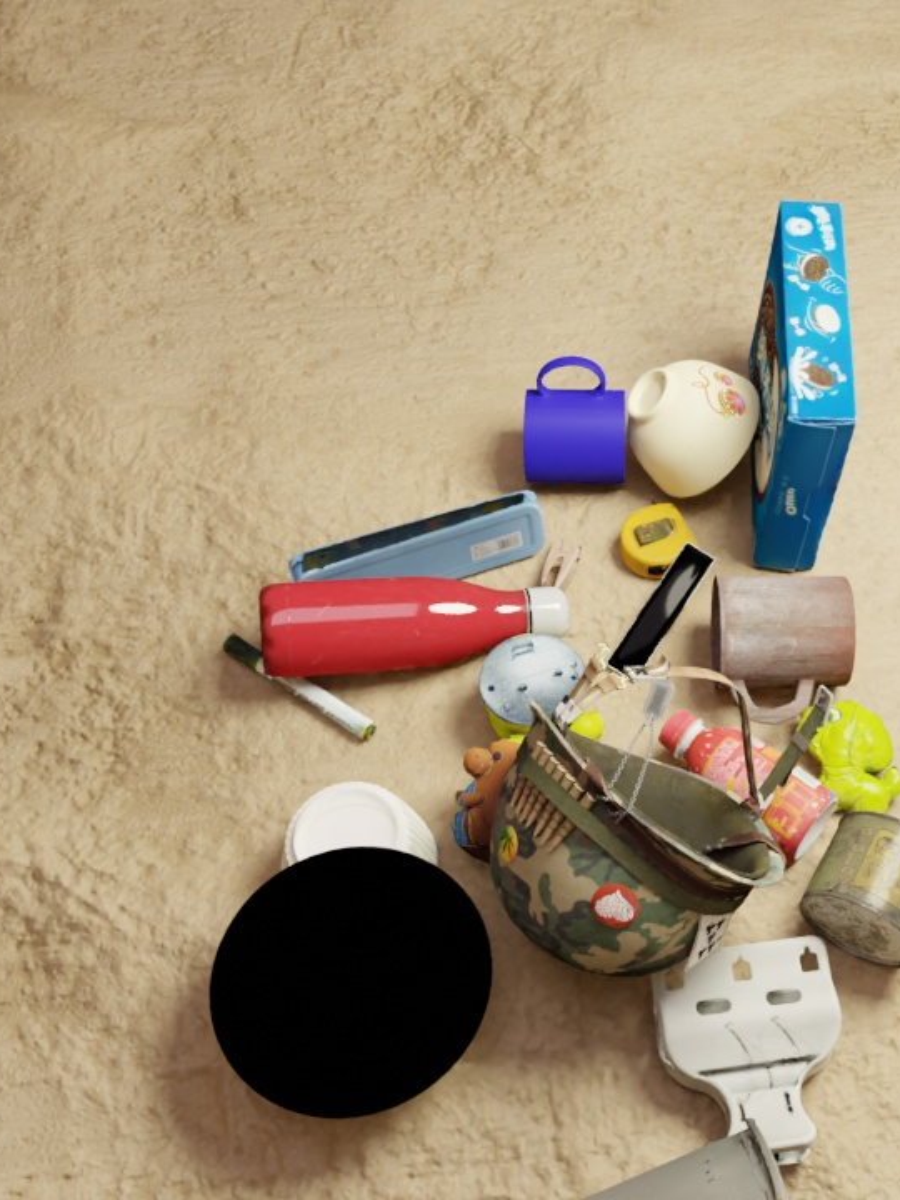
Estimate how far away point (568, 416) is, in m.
1.250
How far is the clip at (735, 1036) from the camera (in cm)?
103.7
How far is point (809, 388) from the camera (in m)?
1.229
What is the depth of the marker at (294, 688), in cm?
119.7
